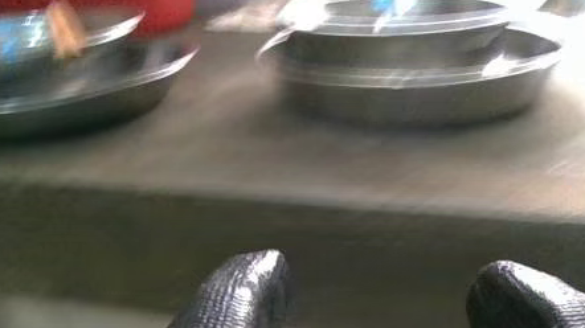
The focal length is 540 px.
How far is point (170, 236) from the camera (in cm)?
25.1
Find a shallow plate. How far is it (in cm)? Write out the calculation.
Location: (102, 89)
Edges: (53, 73), (67, 130)
Apparent span = √((67 − 53)² + (130 − 73)²) = 59 px
Physical span ≈ 3.2 cm
Depth = focal length × physical span ÷ apparent span = 540 × 3.2 ÷ 59 = 29.3 cm
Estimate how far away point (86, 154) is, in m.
0.290
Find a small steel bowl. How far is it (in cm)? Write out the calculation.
Location: (461, 35)
Edges: (291, 34), (509, 18)
Apparent span = √((509 − 291)² + (34 − 18)²) = 219 px
Physical span ≈ 12.3 cm
Depth = focal length × physical span ÷ apparent span = 540 × 12.3 ÷ 219 = 30.3 cm
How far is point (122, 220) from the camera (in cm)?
25.5
